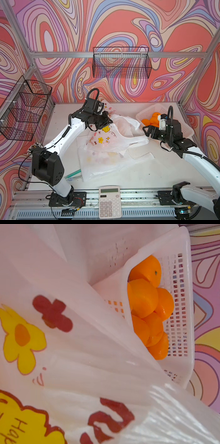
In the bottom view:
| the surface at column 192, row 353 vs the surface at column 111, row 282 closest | The surface at column 111, row 282 |
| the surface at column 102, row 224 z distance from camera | 42.3 cm |
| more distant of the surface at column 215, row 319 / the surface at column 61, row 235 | The surface at column 215, row 319 |
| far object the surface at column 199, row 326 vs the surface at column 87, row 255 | The surface at column 199, row 326 |
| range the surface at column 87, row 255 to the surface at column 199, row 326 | 46.6 cm |
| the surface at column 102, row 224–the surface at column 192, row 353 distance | 37.3 cm |
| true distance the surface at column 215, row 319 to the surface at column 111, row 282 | 47.2 cm |
